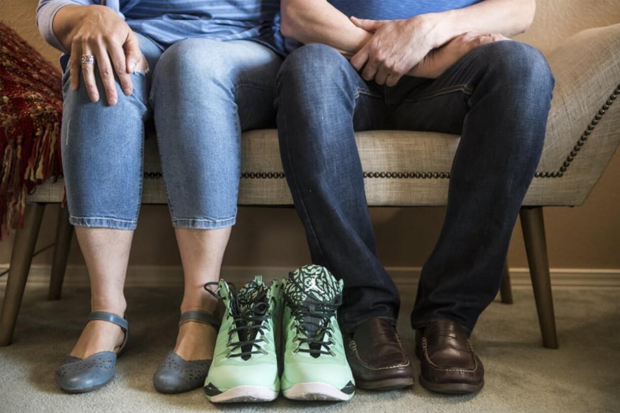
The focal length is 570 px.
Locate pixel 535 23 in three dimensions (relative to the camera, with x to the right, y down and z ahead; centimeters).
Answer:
(56, -46, 143)

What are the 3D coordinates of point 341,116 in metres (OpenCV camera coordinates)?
(0.05, -0.14, 0.88)

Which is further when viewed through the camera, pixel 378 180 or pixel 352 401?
pixel 378 180

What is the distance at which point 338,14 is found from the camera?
1.03m

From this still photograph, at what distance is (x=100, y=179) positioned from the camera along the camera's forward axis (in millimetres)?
837

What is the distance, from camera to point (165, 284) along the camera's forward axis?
1.47m

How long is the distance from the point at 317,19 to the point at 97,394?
2.33 feet

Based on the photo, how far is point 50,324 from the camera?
1.13m

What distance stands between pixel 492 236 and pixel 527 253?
0.23 m

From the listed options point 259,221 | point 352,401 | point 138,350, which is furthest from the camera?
point 259,221

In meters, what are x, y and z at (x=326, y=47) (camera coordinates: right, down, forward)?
(0.03, -0.26, 0.93)

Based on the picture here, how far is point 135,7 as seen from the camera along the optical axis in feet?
3.49

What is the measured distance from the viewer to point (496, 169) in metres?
0.85

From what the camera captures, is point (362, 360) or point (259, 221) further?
point (259, 221)

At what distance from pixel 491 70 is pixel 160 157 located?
54 centimetres

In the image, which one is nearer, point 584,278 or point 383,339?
point 383,339

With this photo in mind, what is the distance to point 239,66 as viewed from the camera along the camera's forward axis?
95cm

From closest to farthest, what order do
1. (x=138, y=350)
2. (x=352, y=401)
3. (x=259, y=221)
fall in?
(x=352, y=401) < (x=138, y=350) < (x=259, y=221)

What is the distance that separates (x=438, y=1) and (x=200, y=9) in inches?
17.6

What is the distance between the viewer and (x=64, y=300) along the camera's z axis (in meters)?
1.33

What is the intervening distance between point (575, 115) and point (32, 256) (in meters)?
0.99

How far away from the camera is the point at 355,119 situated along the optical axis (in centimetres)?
101

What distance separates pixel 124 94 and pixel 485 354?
731 millimetres
